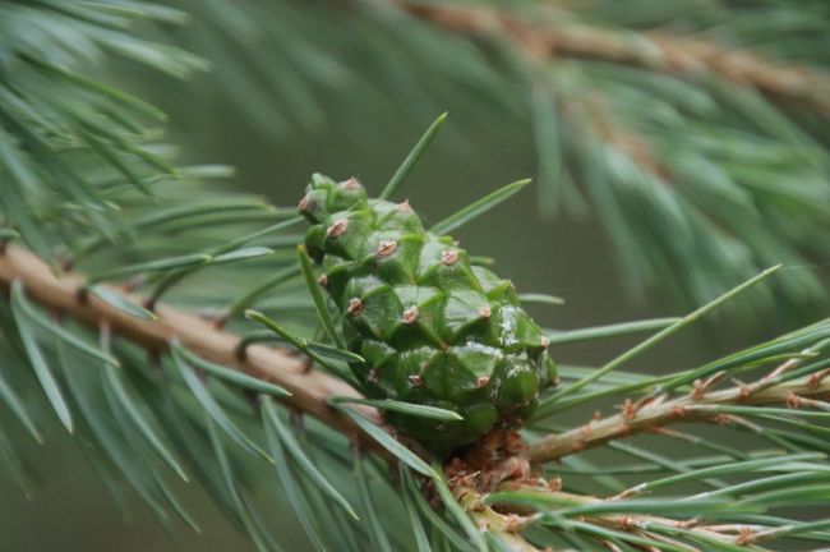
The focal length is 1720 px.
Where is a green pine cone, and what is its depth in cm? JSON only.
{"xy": [424, 316], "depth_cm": 21.0}
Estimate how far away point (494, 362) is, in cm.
20.9
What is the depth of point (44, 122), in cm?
22.8
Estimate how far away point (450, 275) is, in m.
0.213
